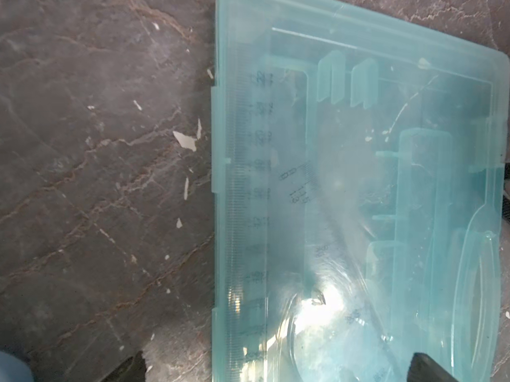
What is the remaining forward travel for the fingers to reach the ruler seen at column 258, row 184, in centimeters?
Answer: The ruler seen at column 258, row 184: 5 centimeters.
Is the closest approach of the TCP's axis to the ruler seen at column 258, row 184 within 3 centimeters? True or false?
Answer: False.
